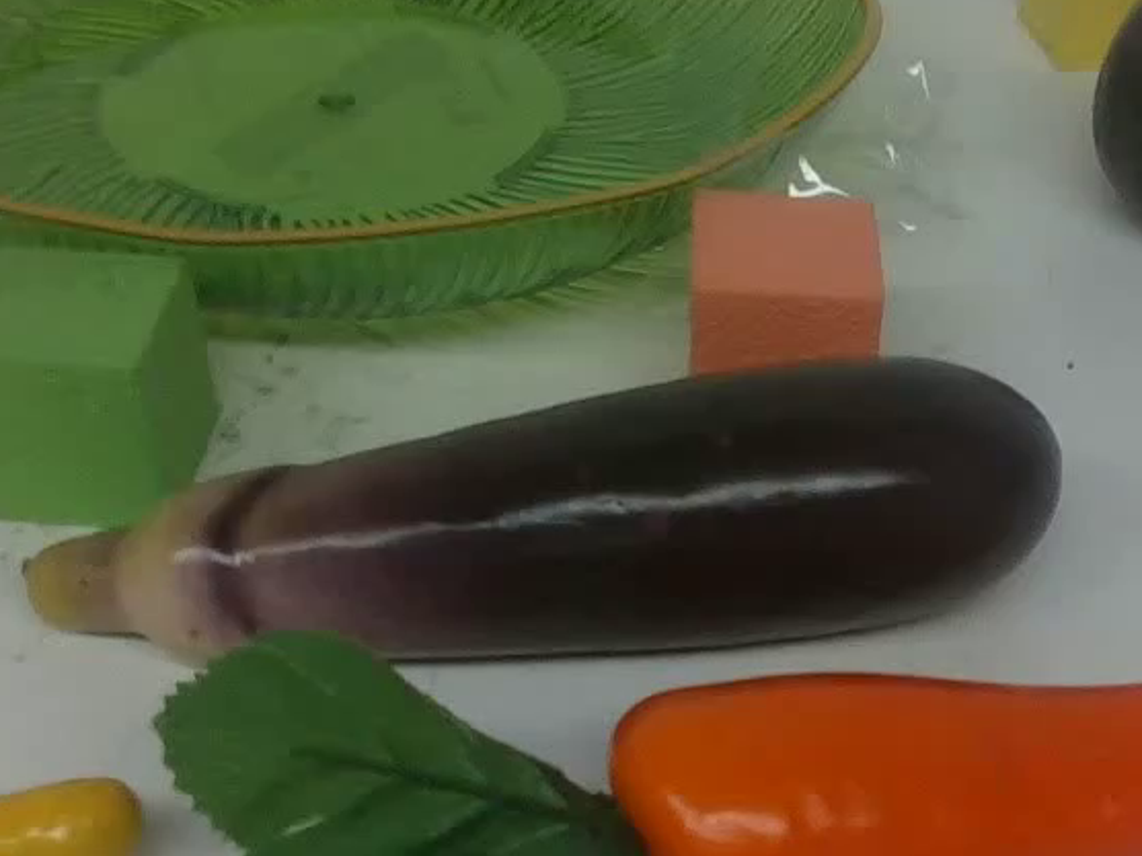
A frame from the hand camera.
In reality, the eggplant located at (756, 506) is 0.04 m wide.
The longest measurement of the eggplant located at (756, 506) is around 0.17 m.
